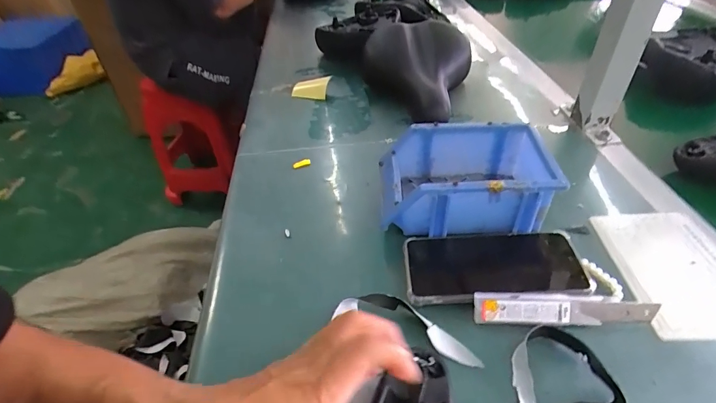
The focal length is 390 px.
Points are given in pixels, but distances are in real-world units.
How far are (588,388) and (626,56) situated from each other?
424 millimetres

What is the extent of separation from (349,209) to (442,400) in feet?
0.846

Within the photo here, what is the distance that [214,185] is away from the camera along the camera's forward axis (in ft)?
5.239

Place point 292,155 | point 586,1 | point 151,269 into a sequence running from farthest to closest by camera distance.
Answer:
1. point 586,1
2. point 151,269
3. point 292,155

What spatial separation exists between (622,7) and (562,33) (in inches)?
40.08

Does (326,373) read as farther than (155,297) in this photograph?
No

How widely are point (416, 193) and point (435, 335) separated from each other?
13.4 centimetres

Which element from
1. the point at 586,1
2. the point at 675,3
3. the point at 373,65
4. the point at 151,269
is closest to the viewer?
the point at 373,65

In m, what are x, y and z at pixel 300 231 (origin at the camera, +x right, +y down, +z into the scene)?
(-0.067, 0.034, 0.454)

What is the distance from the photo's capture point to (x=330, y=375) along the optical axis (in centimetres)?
22.1

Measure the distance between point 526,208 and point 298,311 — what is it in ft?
0.826

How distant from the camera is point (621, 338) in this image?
340mm

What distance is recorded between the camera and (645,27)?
488 millimetres

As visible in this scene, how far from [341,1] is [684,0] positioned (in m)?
1.374

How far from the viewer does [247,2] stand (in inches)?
51.03

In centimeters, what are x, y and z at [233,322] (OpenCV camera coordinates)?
(-12.5, 12.1, 39.5)

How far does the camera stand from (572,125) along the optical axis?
0.613 m

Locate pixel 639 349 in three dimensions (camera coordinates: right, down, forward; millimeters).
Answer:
(238, 125, 332)

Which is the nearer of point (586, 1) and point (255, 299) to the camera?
point (255, 299)

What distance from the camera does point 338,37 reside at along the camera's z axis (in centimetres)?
88.0

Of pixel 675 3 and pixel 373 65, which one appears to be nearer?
pixel 373 65

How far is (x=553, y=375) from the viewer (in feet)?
1.043

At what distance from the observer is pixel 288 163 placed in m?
0.557
